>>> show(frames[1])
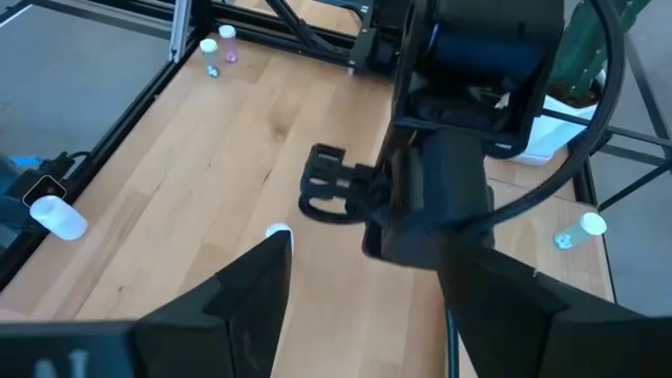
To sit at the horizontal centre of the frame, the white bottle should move right.
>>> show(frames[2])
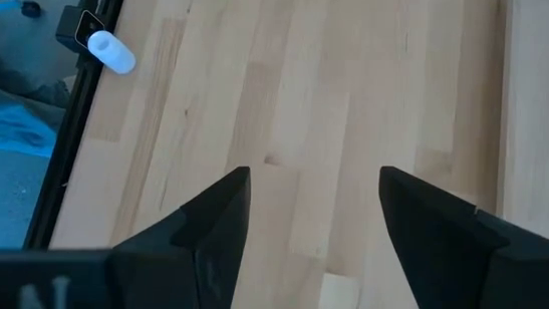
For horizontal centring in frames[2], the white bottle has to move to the right.
